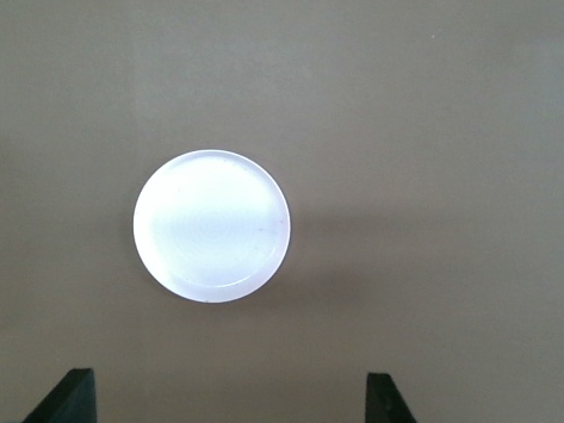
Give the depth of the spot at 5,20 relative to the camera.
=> Approximately 509 mm.
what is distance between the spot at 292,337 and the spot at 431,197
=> roughly 249 mm
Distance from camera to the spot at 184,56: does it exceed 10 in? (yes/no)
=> yes
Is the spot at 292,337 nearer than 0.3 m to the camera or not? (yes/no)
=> no
